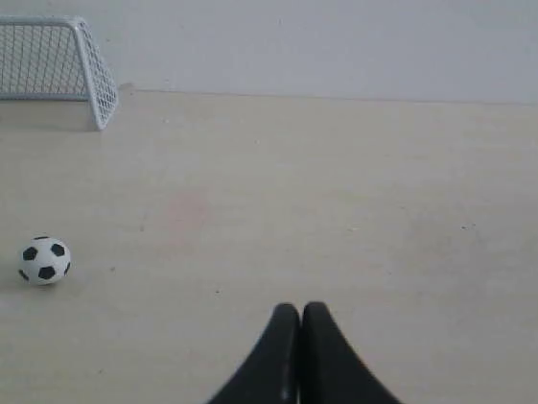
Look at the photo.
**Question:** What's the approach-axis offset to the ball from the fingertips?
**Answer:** 8.2 inches

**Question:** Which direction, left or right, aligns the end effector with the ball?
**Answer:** Left

